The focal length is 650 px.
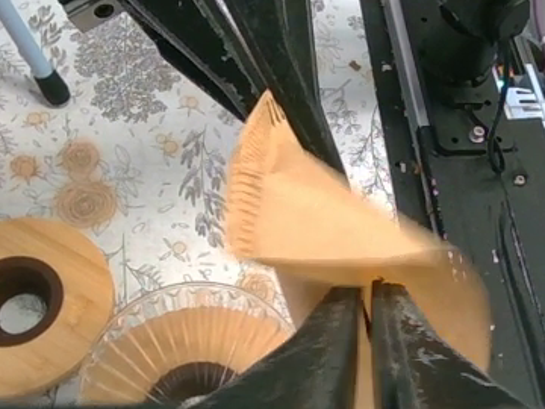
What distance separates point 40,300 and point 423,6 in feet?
1.369

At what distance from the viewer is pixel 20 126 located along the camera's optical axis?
0.536 meters

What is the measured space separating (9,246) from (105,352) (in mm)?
144

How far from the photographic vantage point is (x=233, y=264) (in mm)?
486

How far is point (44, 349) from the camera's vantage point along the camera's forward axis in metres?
0.423

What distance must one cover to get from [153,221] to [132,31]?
0.191 metres

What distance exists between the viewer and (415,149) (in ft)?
1.803

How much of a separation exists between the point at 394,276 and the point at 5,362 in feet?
1.134

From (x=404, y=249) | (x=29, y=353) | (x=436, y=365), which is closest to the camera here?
(x=436, y=365)

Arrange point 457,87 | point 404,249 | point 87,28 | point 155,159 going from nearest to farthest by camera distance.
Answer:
point 404,249, point 87,28, point 155,159, point 457,87

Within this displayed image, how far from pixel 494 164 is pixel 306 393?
48.2 cm

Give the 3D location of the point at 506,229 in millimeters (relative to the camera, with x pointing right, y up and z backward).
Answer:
(190, -20, -506)

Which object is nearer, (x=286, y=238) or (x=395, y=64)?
(x=286, y=238)

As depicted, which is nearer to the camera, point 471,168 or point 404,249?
point 404,249

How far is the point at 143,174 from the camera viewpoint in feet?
1.704

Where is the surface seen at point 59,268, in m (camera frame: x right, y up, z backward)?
(-0.136, -0.042, -0.450)

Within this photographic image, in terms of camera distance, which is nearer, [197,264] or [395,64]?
[197,264]

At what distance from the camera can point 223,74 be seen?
0.527 feet

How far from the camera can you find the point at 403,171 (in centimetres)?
53.9

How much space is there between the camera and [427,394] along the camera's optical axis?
0.080 metres

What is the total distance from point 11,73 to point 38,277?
198 millimetres

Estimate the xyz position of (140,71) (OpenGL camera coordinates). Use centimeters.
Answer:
(-10.8, 11.1, -57.1)

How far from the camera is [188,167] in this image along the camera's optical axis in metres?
0.524
